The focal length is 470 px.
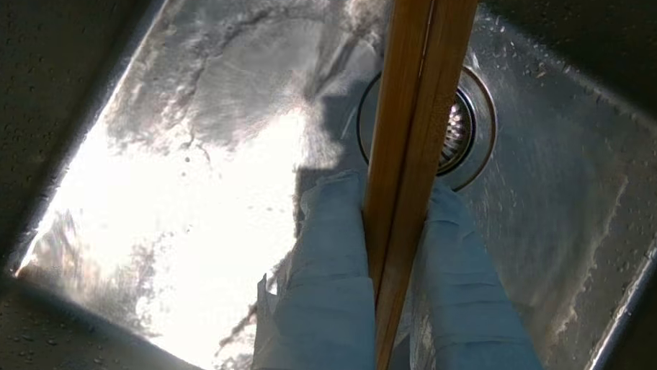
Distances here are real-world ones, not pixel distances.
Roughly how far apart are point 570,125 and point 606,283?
0.470 feet

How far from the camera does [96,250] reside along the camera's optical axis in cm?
36.5

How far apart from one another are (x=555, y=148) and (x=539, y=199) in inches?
1.86

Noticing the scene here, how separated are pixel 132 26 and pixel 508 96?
0.313m

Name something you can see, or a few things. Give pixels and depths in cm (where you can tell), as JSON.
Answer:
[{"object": "drain", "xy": [467, 135], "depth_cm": 39.8}, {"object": "chopsticks", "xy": [423, 63]}]

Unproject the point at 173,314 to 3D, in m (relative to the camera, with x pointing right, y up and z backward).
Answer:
(-0.125, -0.105, -0.368)

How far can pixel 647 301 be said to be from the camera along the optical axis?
38.5cm

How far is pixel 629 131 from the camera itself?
40.6 cm

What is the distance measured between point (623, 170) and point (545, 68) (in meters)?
0.115

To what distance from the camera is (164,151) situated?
14.76 inches

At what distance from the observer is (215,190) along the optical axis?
0.377 metres

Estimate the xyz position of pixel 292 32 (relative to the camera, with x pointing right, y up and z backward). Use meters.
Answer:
(-0.029, 0.123, -0.387)

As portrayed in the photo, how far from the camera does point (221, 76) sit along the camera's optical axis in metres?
0.382

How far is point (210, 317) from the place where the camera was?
370 millimetres

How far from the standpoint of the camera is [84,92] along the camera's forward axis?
1.167 ft
